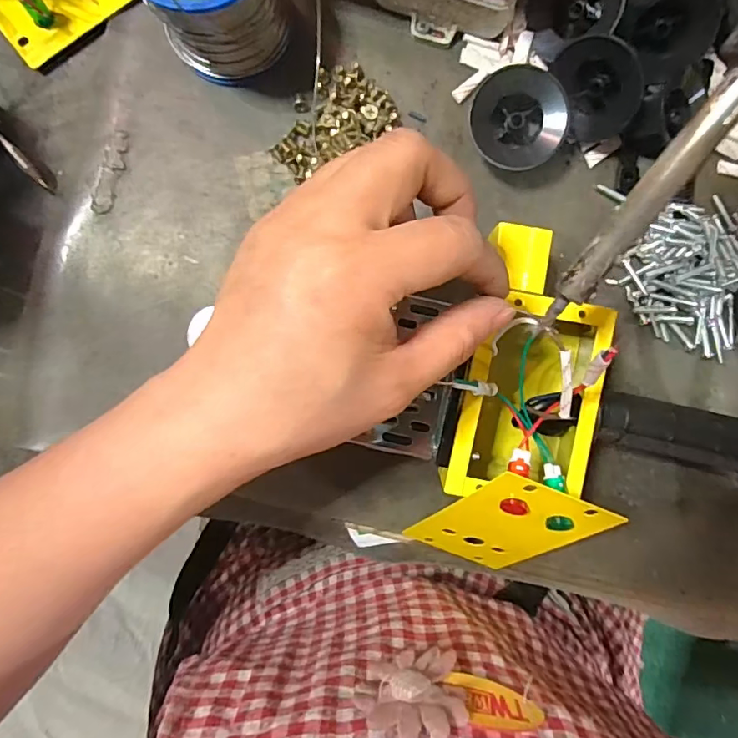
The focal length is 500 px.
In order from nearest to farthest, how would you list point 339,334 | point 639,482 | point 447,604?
point 339,334 < point 447,604 < point 639,482

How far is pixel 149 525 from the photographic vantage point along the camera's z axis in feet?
0.530

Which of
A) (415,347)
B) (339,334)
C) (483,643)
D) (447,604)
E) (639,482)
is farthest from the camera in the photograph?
(639,482)

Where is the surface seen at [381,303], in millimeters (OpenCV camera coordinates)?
(4, -19, 141)

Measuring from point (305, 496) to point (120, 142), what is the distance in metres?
0.210

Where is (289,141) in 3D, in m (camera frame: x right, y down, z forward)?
(-0.041, -0.121, 0.258)

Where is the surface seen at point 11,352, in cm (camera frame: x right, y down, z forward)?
(-18.2, -1.0, 26.5)

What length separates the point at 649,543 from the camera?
10.59 inches

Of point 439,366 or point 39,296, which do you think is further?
point 39,296

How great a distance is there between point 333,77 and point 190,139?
0.083 meters

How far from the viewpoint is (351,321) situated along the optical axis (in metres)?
0.138

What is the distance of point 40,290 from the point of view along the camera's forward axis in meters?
0.261

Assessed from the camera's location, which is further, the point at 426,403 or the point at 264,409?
the point at 426,403

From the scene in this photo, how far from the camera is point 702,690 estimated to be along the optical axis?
3.473 ft

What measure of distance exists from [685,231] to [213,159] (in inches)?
10.05

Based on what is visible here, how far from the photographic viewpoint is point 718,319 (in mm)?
259

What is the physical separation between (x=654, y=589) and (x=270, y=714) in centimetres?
21.5

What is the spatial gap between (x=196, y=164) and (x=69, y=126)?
0.068 metres

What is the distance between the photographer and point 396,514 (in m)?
0.271

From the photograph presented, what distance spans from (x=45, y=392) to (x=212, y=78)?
186 millimetres

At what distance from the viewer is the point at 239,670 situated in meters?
0.197

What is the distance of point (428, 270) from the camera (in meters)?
0.146
